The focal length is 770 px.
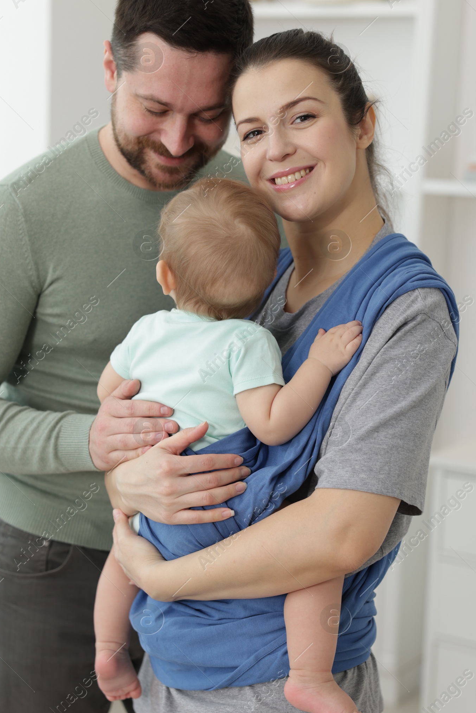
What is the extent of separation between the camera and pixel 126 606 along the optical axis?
129 cm

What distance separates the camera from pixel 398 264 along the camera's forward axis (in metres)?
1.08

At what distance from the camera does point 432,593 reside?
253 cm

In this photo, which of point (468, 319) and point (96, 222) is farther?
point (468, 319)

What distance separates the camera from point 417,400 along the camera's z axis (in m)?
0.98

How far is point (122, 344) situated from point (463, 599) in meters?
1.74

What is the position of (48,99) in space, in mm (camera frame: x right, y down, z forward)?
(-618, -838, 2480)

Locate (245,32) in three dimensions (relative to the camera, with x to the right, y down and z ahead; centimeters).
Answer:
(1, -58, 135)

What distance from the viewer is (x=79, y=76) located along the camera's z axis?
8.50 ft

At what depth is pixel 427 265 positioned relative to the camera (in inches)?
43.3

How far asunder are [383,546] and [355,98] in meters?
0.67

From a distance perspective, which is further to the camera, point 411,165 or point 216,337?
point 411,165

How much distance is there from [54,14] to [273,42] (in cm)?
157

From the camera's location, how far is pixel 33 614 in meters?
1.49

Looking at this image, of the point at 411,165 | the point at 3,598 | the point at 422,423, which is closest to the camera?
the point at 422,423

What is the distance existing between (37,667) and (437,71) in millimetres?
2161

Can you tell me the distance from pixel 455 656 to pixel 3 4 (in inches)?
103

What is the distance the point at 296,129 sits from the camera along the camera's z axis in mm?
1116

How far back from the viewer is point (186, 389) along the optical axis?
1.13m

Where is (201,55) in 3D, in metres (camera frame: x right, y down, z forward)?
(-0.06, -0.51, 1.28)

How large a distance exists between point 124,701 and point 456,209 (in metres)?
2.01

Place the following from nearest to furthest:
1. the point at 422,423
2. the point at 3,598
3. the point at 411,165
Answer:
the point at 422,423
the point at 3,598
the point at 411,165
